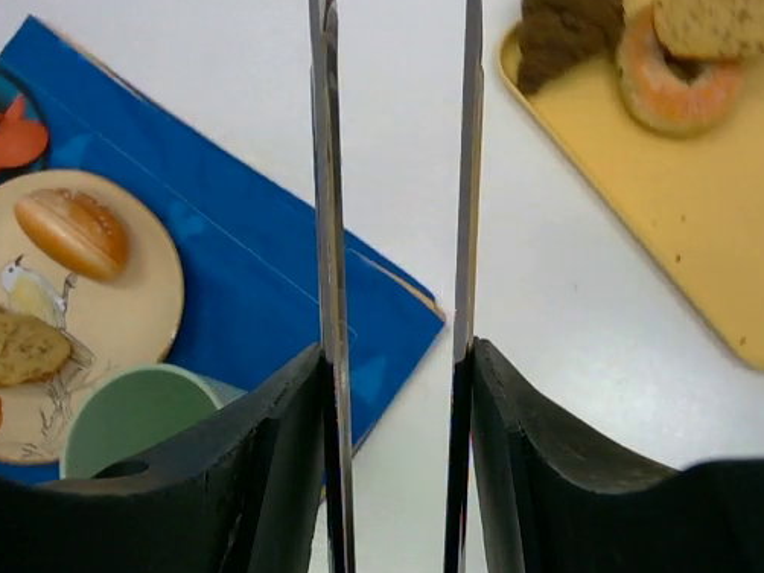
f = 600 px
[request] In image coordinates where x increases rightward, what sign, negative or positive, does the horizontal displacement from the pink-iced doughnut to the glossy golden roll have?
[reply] negative
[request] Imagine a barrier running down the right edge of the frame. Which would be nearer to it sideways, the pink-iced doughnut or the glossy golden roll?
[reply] the pink-iced doughnut
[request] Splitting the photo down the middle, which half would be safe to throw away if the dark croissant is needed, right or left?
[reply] left
